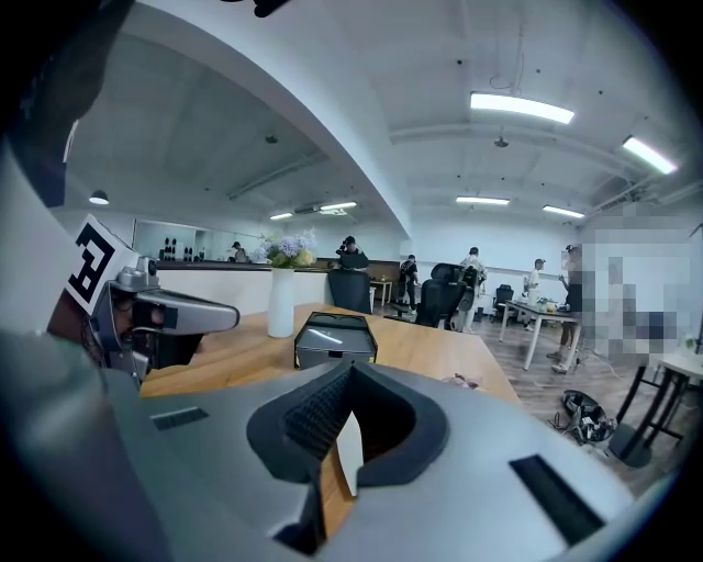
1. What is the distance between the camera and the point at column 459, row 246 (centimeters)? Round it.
I'd estimate 419 centimeters.
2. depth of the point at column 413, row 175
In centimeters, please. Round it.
344 centimeters or so.
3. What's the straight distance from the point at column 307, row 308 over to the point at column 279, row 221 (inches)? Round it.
Somewhere around 241 inches.
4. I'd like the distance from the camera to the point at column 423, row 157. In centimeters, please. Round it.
Somewhere near 279 centimeters.
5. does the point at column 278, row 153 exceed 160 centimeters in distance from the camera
yes
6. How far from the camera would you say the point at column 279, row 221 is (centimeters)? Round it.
About 592 centimeters.
